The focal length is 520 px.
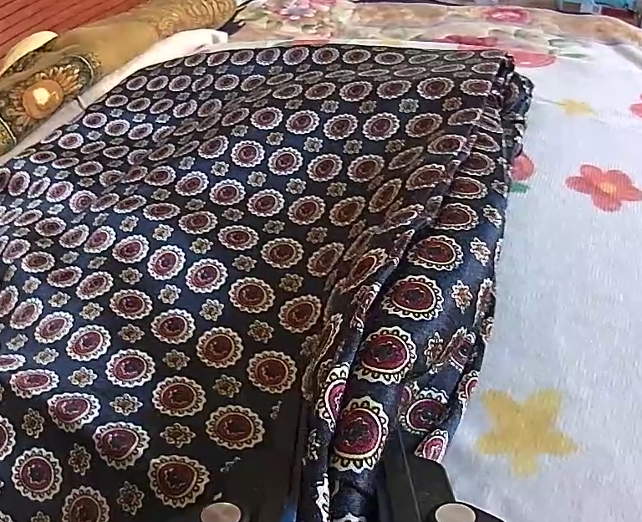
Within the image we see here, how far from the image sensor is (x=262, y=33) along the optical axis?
1.32 m

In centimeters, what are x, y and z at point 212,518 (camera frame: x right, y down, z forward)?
(-1.8, 4.1, 7.7)

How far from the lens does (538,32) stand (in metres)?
1.19

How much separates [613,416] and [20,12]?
1203 millimetres

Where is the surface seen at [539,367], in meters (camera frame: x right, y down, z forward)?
(0.077, 0.037, 0.174)

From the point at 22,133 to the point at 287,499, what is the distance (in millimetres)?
424

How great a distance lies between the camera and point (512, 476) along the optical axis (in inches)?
5.69

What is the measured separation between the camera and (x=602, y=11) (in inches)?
60.32

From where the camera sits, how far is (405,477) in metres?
0.09

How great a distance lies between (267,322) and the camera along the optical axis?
20.4 cm

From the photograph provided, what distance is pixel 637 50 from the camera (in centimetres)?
106.7

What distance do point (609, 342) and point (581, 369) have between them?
0.02 meters

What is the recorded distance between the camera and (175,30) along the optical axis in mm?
510

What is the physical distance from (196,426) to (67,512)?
0.05 metres

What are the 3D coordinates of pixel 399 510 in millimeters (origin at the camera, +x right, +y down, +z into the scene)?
(13, 41, 80)

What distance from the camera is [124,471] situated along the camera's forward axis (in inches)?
6.06

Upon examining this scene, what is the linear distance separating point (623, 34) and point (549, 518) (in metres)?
1.42
